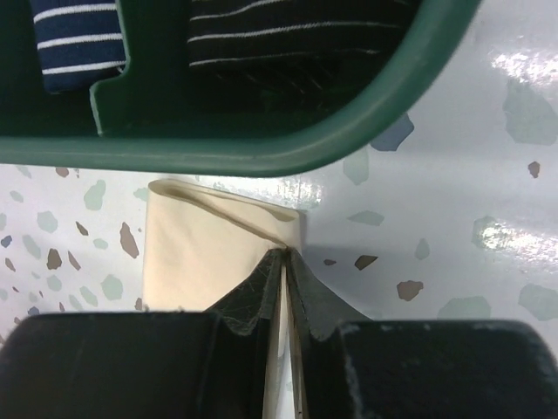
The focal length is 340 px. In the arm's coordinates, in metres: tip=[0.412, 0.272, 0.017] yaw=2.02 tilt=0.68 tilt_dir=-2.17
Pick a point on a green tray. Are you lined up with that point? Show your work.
Green tray: pixel (155, 118)
Where the gripper would land if it went straight down: (286, 252)
Offset right in the image ≈ -0.005 m
Offset up in the image ≈ 0.059 m
Image right, in the arm's axes = (cos(yaw), sin(yaw)) = (cos(2.02), sin(2.02)) = (-0.434, 0.901)
Image up, in the arm's axes = (-sin(yaw), cos(yaw)) = (-0.901, -0.434)
Move = offset right · image right + offset up · image up = -0.005 · (-0.434, 0.901) + 0.059 · (-0.901, -0.434) = (-0.051, -0.030) m
New position = tip + move = (0.412, 0.272) + (-0.051, -0.030) = (0.361, 0.242) m
Length of the move = √((-0.051)² + (-0.030)²) = 0.059 m
Lined up (within 0.02 m)? 0.059 ≥ 0.02, so no
